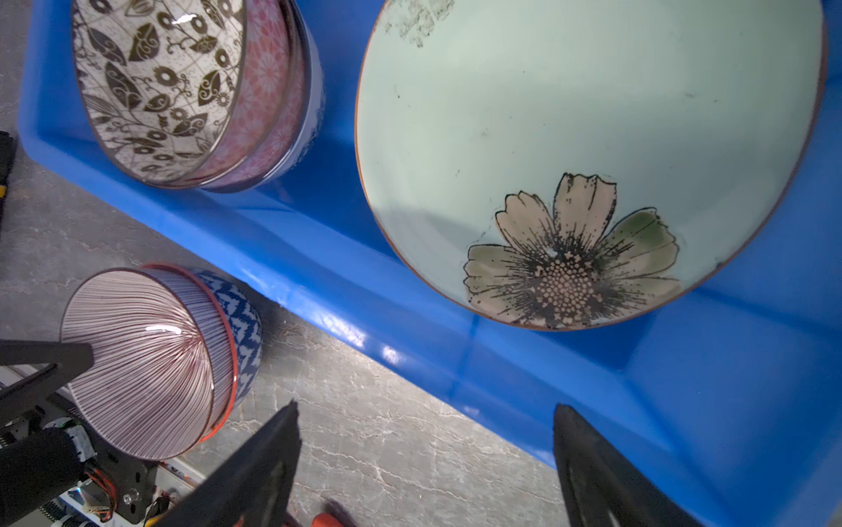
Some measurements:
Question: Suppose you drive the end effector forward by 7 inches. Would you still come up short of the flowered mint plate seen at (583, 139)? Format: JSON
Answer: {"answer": false}

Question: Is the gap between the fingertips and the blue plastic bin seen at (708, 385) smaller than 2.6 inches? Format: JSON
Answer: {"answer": false}

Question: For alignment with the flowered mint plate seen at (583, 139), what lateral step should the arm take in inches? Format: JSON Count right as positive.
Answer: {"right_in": 3}

